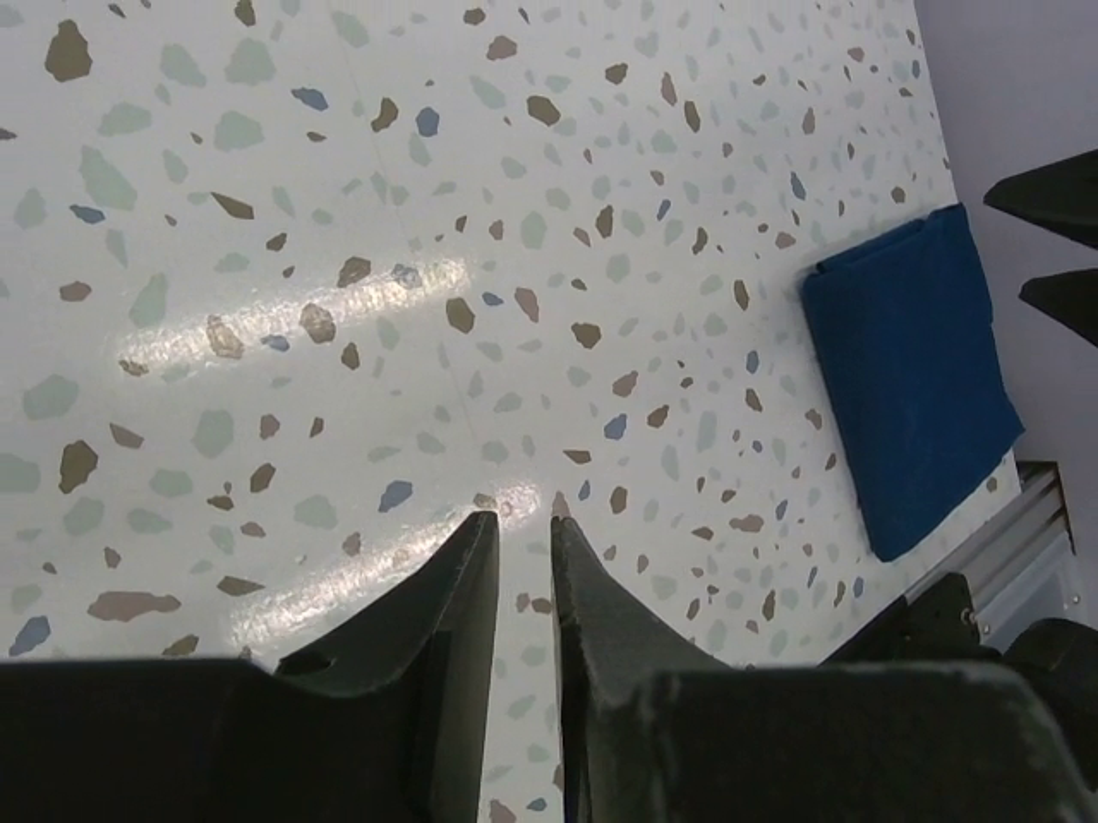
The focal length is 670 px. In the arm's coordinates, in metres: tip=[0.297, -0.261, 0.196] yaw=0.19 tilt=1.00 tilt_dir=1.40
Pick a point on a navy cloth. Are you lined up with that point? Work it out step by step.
Navy cloth: pixel (898, 309)
Going straight down, the gripper lands at: (342, 491)
Gap right in the image ≈ 0.386 m
Gap up in the image ≈ 0.125 m
Image right, in the arm's axes = (cos(yaw), sin(yaw)) = (cos(0.19), sin(0.19)) = (0.982, 0.189)
Image up, in the arm's axes = (-sin(yaw), cos(yaw)) = (-0.189, 0.982)
Move = gap right × image right + gap up × image up = 0.386 × (0.982, 0.189) + 0.125 × (-0.189, 0.982) = (0.355, 0.196) m
Goal = tip + move = (0.297, -0.261) + (0.355, 0.196) = (0.652, -0.065) m
Distance to move = √(0.355² + 0.196²) = 0.406 m
Lined up (within 0.02 m)? 0.406 ≥ 0.02, so no
